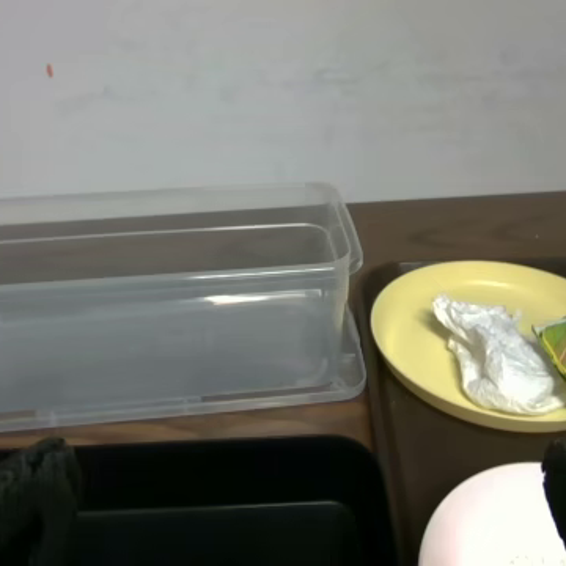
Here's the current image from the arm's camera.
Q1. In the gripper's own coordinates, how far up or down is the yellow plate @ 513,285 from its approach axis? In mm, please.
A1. 117 millimetres down

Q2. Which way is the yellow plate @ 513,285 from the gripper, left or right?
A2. right

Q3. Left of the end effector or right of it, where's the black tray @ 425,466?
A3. right

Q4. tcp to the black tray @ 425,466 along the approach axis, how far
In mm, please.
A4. 145 millimetres

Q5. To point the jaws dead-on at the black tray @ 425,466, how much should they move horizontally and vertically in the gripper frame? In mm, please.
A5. 67 millimetres right, then 148 millimetres down

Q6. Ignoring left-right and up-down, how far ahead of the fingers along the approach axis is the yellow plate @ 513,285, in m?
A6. 0.315 metres

